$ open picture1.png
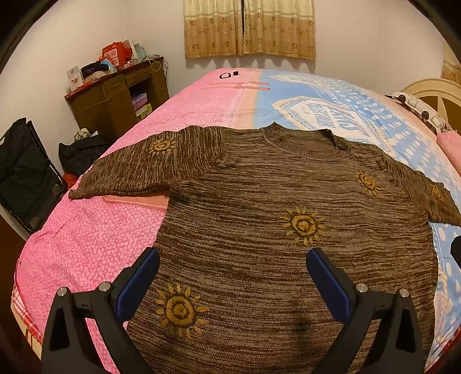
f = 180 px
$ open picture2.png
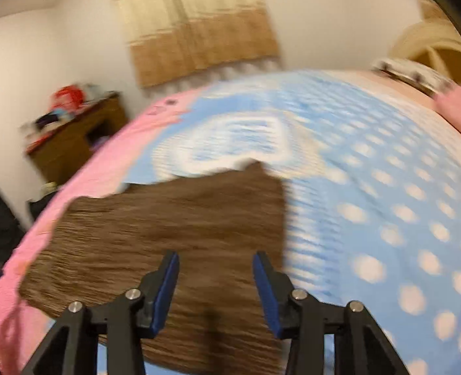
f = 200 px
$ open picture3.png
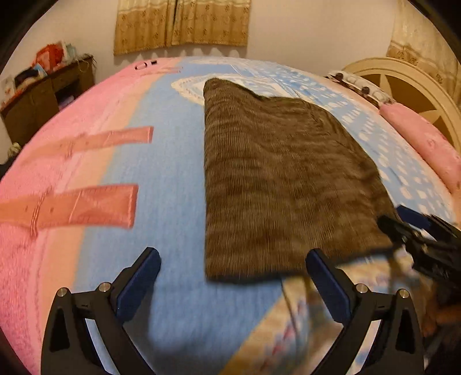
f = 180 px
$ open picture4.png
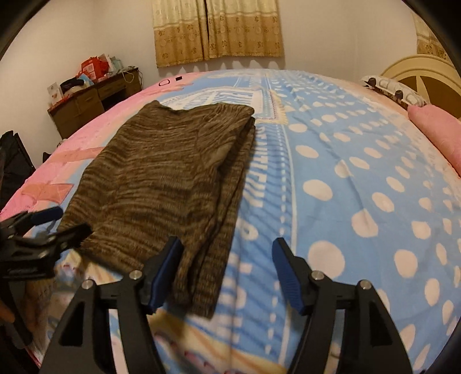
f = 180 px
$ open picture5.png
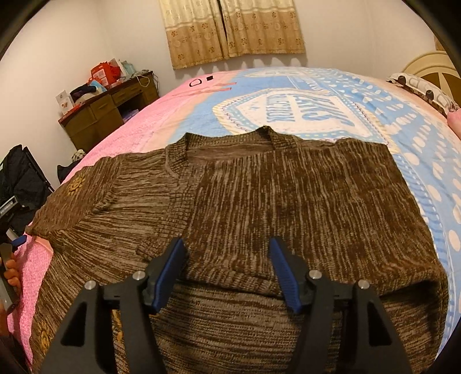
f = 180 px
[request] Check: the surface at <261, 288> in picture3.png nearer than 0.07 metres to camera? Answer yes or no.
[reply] no
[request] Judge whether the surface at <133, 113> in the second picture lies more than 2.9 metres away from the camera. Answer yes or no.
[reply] no
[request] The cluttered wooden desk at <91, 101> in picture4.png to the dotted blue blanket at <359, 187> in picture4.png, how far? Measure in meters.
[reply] 1.973 metres
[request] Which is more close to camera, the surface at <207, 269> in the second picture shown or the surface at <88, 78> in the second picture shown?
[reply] the surface at <207, 269> in the second picture shown
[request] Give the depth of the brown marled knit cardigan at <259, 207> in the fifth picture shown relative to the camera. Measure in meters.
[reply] 0.136 metres
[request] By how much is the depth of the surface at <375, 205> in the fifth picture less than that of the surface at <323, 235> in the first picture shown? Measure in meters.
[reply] 0.072 metres
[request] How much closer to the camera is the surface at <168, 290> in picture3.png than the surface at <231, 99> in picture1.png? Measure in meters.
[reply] 0.365 metres
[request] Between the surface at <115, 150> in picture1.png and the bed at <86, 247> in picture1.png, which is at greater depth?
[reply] the surface at <115, 150> in picture1.png
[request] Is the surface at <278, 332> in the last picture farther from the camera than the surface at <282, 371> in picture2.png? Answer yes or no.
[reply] no
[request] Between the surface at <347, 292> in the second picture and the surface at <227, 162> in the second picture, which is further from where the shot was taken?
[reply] the surface at <227, 162> in the second picture
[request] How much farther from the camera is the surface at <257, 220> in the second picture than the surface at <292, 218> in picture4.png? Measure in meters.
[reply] 0.079 metres
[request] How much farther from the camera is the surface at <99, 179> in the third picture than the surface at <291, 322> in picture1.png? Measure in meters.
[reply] 0.026 metres
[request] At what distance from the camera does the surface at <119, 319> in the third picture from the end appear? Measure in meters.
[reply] 0.052 metres
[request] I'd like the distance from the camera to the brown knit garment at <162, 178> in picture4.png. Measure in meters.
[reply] 0.153 metres
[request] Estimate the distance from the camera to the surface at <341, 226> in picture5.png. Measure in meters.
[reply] 0.107 metres
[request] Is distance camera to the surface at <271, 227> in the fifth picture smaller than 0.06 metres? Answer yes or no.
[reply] no
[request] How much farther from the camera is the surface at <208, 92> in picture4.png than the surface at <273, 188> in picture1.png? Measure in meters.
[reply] 0.225 metres
